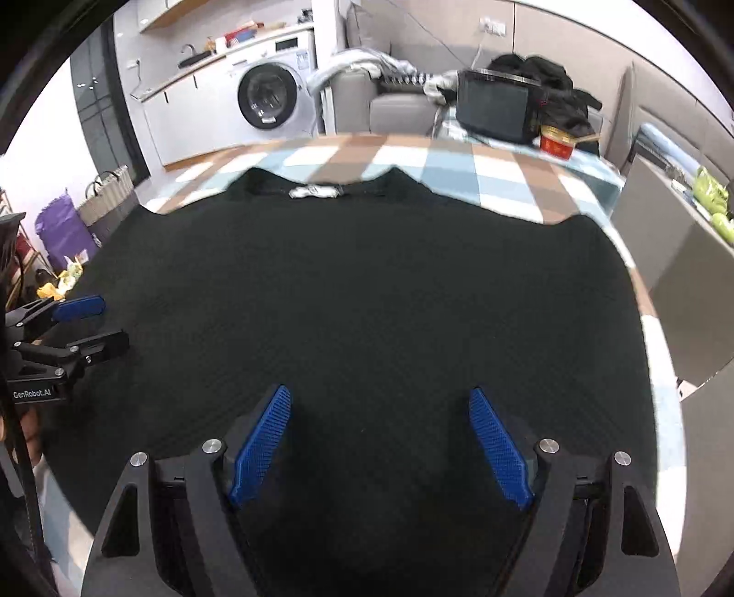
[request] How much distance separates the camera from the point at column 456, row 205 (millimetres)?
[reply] 211 millimetres
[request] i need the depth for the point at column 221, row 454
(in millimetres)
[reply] 62 millimetres
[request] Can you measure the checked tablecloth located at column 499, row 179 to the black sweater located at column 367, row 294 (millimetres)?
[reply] 239 millimetres
